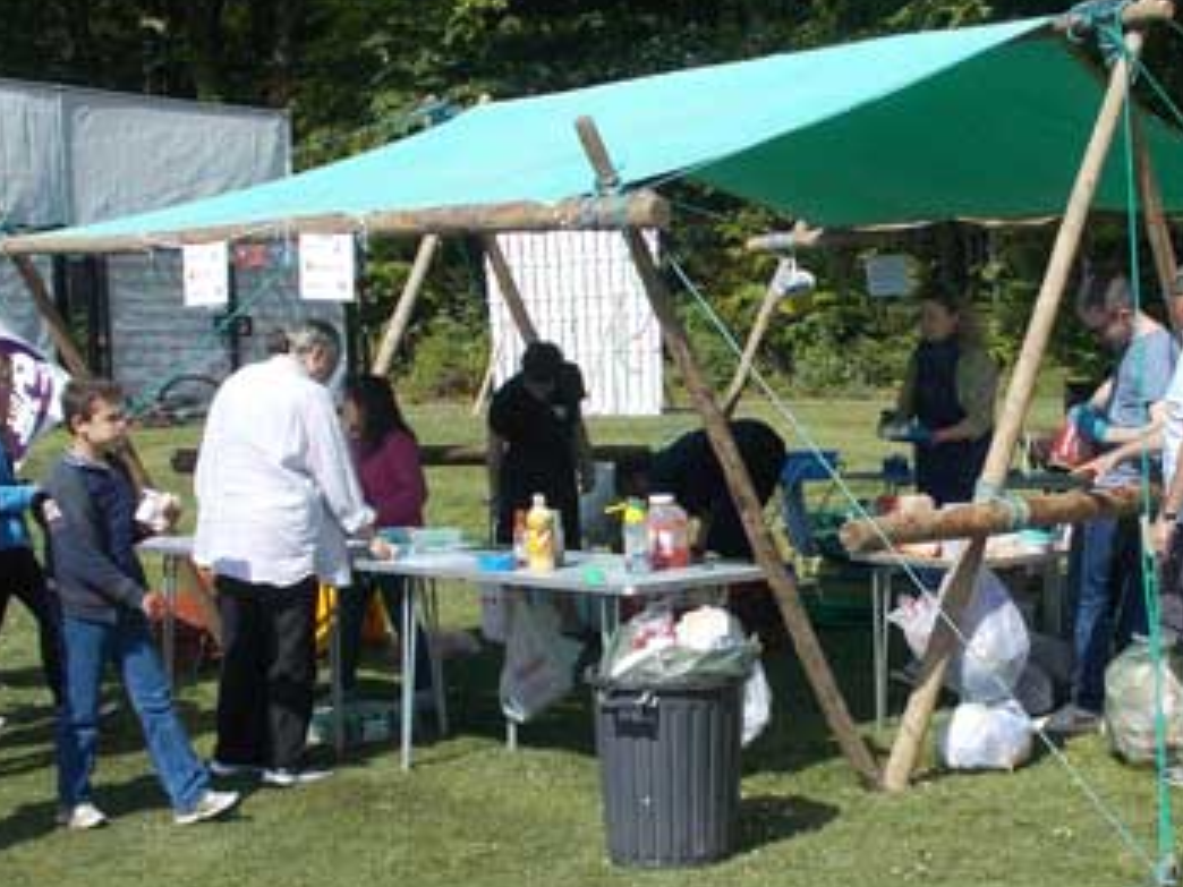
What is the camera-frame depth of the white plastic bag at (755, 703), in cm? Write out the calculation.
Edges: (757, 661), (755, 742)
True size across the line of sight ≈ 27.4 cm
Size in the image = √((757 - 755)² + (742 - 661)²) = 81 px
Focal length ≈ 1920 px
Distance = focal length · true size / size in the image = 1920 · 27.4 / 81 = 649.5 cm
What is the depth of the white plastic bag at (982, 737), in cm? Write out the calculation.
Edges: (941, 736), (1035, 736)
True size across the line of sight ≈ 33.1 cm
Size in the image = 1035 - 941 = 94 px
Distance = focal length · true size / size in the image = 1920 · 33.1 / 94 = 676.1 cm
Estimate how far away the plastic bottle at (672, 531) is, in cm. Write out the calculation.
Edges: (667, 494), (672, 568)
True size across the line of sight ≈ 26.4 cm
Size in the image = √((672 - 667)² + (568 - 494)²) = 74 px
Distance = focal length · true size / size in the image = 1920 · 26.4 / 74 = 685.0 cm
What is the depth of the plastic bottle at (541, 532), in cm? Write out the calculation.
Edges: (539, 494), (542, 571)
True size across the line of sight ≈ 27.8 cm
Size in the image = √((542 - 539)² + (571 - 494)²) = 77 px
Distance = focal length · true size / size in the image = 1920 · 27.8 / 77 = 693.2 cm
